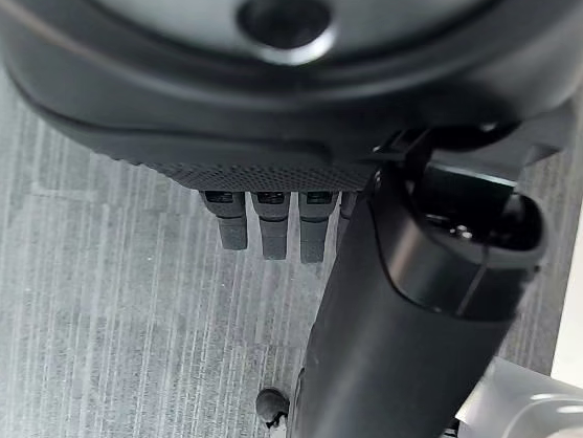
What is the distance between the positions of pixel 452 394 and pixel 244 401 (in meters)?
0.59

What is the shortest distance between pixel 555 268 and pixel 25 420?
3.287 feet

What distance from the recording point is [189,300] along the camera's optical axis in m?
0.57

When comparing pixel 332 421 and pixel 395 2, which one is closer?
pixel 395 2

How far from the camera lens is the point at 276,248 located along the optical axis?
0.17m

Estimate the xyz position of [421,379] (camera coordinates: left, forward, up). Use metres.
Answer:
(-0.029, 0.068, -0.036)

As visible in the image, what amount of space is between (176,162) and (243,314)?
0.54 m

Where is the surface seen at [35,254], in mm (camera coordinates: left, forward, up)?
(444, 571, -63)

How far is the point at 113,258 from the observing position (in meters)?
0.57

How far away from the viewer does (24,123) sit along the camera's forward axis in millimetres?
580

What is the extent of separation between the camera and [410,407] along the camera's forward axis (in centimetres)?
7.3

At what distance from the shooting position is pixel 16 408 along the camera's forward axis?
562 millimetres

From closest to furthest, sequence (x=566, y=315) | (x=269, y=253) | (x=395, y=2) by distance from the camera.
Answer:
(x=395, y=2) → (x=269, y=253) → (x=566, y=315)

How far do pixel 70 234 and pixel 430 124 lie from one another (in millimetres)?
660

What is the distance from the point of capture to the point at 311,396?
0.287 feet

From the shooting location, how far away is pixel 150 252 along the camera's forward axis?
0.57m

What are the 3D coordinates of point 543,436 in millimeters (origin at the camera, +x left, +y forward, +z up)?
(-110, 127, -95)

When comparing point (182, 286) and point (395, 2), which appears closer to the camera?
point (395, 2)

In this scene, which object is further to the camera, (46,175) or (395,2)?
(46,175)

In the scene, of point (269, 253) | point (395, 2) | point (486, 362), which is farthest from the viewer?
point (269, 253)

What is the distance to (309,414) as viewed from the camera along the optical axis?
91mm

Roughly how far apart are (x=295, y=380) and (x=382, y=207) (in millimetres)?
592

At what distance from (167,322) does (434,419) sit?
57.2 centimetres
